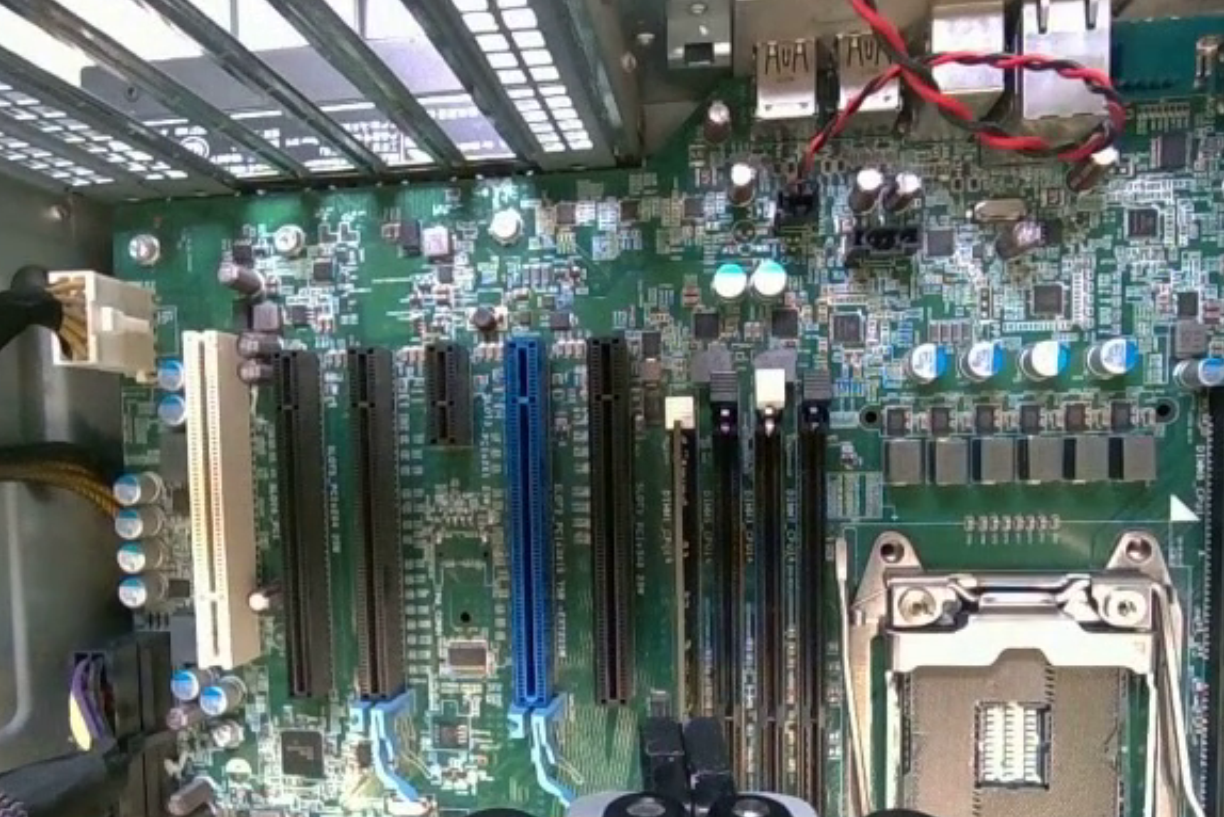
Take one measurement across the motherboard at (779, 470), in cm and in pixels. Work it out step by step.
Actual size ≈ 27.0 cm
Edge pixels: (138, 479), (1215, 465)
Size in the image = √((1215 - 138)² + (479 - 465)²) = 1077 px
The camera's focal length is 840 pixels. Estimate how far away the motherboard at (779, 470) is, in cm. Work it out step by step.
Depth = focal length × actual size / size in the image = 840 × 27.0 / 1077 = 21.1 cm
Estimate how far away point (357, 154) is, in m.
0.200
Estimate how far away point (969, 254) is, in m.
0.198
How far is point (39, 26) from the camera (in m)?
0.137
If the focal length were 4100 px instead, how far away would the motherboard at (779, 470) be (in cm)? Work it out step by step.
Depth = focal length × actual size / size in the image = 4100 × 27.0 / 1077 = 102.8 cm
